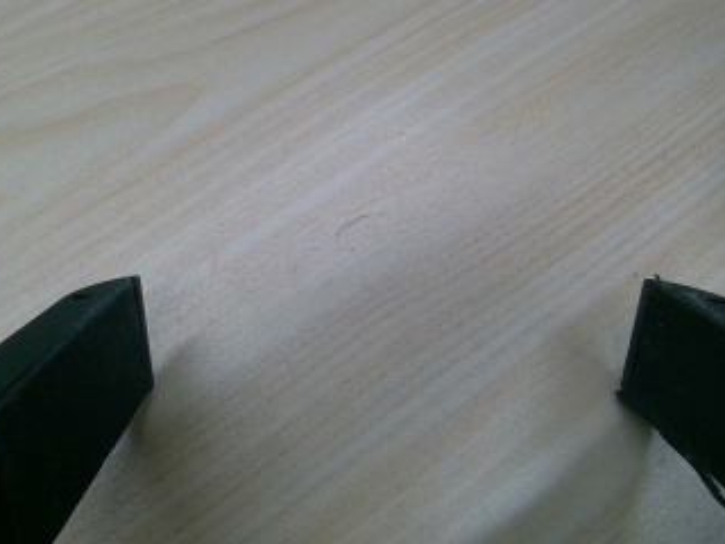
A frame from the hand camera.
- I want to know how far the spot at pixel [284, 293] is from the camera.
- Around 0.105 m
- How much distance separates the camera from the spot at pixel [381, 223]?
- Around 0.114 m
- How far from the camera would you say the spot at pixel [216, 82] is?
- Around 0.131 m
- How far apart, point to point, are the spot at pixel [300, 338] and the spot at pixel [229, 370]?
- Around 0.015 m
